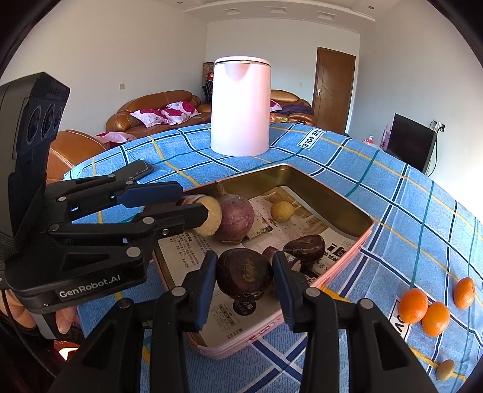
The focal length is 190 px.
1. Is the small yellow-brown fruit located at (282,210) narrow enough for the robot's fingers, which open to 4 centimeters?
Yes
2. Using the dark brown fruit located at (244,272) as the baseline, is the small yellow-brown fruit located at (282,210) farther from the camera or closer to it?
Farther
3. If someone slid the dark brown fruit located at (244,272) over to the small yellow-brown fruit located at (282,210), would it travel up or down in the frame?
Up
